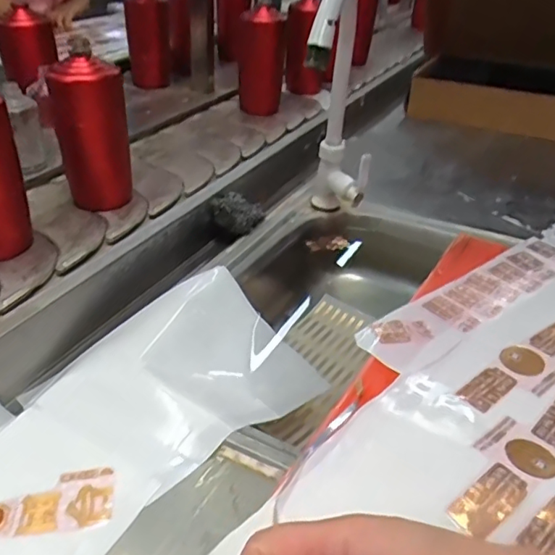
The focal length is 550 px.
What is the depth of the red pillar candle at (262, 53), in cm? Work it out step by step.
Opposite edges: (263, 4), (260, 116)
Actual size ≈ 20.5 cm
Size in the image = √((263 − 260)² + (116 − 4)²) = 112 px
Distance from the camera = focal length × actual size / size in the image = 550 × 20.5 / 112 = 100.7 cm
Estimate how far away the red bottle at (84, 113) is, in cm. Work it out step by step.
Opposite edges: (76, 36), (106, 210)
Actual size ≈ 21.5 cm
Size in the image = √((106 − 76)² + (210 − 36)²) = 177 px
Distance from the camera = focal length × actual size / size in the image = 550 × 21.5 / 177 = 66.8 cm
